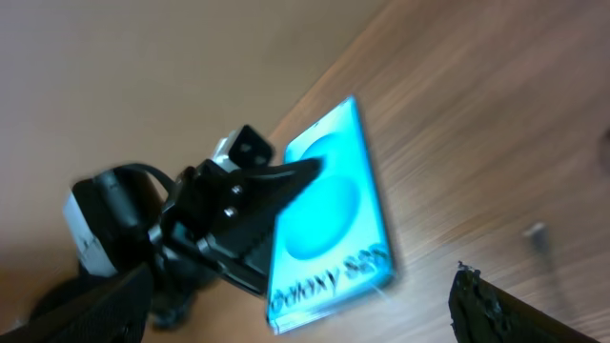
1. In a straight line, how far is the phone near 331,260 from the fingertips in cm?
4.7 cm.
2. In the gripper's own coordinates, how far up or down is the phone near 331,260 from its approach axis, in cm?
2.3 cm down.
